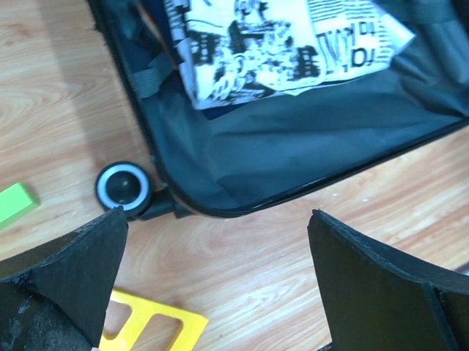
- Left of the end effector or right of it, where's the small green block?
- Left
- What's the fingertip-to-target distance if the target is the wheel (mm)?
- 179 mm
- Estimate the camera's range to the luggage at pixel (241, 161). In mm, please.
- 350 mm
- Where does the luggage sit laterally compared with the fingertips (mm)?
- Right 24 mm
- How far in front of the end effector tip, along its axis, is the small green block (mm)?
- 79 mm
